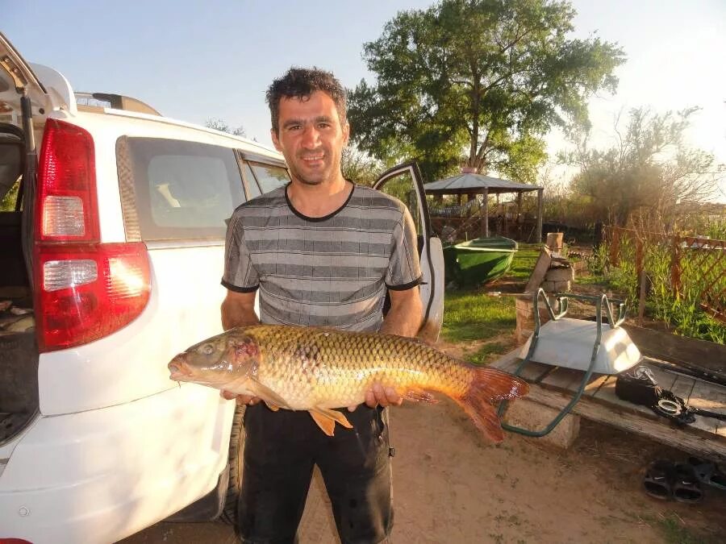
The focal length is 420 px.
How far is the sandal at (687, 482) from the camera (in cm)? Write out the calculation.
Opposite edges: (687, 464), (687, 501)
Real span ≈ 29.0 cm
Span in the image = 501 − 464 = 37 px
Depth = focal length × real span ÷ span in the image = 420 × 29.0 ÷ 37 = 329.2 cm
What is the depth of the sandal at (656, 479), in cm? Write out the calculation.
Opposite edges: (657, 460), (657, 498)
Real span ≈ 30.4 cm
Span in the image = 498 − 460 = 38 px
Depth = focal length × real span ÷ span in the image = 420 × 30.4 ÷ 38 = 336.0 cm
